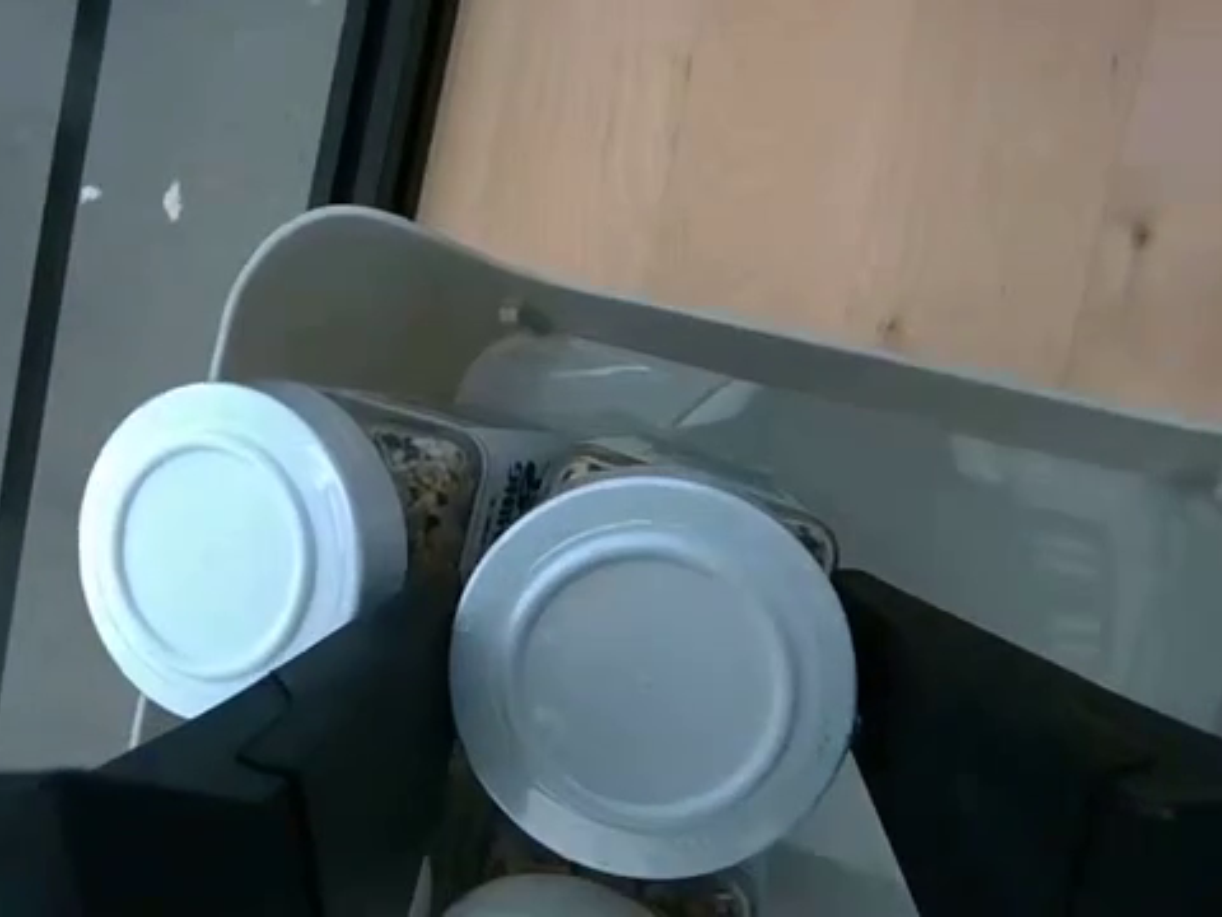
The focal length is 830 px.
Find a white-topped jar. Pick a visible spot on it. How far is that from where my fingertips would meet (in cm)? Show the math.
Where the fingertips would meet: at (653, 611), depth ≈ 11.0 cm
White-topped jar: at (653, 676), depth ≈ 8.4 cm
Forward = object depth - fingertip depth = 8.4 - 11.0 = -2.6 cm
Right of the fingertips ≈ -0.2 cm
Down from the fingertips ≈ 0.2 cm
Total distance = √(forward² + right² + down²) = √((-2.6)² + (-0.2)² + 0.2²) = 2.6 cm
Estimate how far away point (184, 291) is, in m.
1.238
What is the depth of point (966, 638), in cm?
8.0
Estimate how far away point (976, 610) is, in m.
0.176
